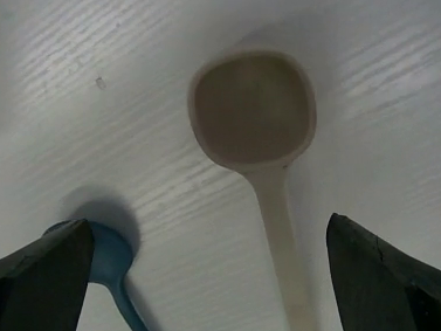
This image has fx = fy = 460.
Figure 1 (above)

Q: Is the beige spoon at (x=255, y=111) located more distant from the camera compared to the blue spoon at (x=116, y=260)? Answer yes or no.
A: no
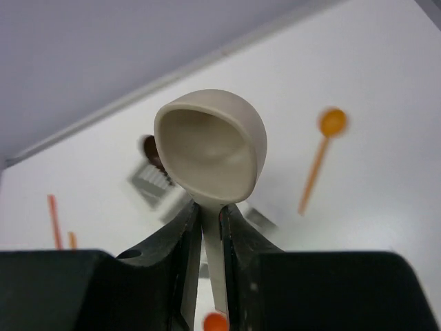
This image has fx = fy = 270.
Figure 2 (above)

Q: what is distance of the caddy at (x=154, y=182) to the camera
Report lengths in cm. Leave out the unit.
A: 41
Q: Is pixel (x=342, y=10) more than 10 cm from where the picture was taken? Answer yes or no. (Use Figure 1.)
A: yes
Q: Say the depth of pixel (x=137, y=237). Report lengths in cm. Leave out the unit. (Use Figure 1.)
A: 22
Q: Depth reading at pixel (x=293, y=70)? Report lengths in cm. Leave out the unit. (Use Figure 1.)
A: 17
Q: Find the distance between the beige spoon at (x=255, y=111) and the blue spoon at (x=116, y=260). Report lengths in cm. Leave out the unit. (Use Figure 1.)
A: 10
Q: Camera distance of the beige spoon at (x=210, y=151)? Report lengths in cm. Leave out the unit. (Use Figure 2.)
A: 12
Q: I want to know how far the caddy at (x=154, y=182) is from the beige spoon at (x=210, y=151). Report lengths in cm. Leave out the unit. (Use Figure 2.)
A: 30
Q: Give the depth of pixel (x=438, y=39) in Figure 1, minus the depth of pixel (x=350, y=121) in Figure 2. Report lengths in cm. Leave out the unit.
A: -24
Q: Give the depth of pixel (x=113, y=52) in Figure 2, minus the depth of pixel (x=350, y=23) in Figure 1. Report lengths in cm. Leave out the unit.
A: 40
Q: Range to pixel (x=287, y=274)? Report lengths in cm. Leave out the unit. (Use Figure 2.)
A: 3
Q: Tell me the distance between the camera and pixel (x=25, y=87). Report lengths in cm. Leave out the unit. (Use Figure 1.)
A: 20
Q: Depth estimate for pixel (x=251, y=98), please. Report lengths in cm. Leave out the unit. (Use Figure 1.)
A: 17
